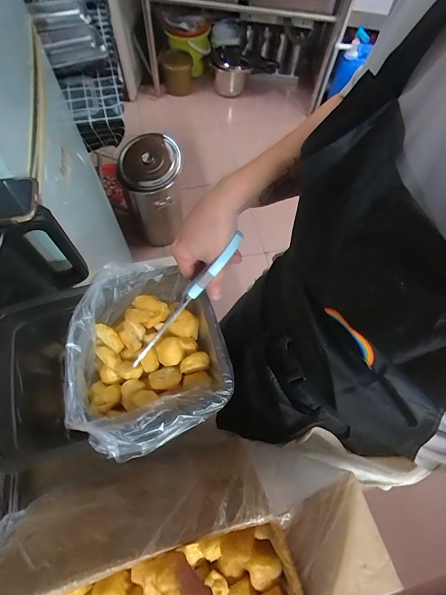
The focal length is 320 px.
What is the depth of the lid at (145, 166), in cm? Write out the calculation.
Edges: (117, 163), (183, 163)
Physical span ≈ 27.0 cm
Apparent span = 183 − 117 = 66 px
Depth = focal length × physical span / apparent span = 320 × 27.0 / 66 = 130.9 cm
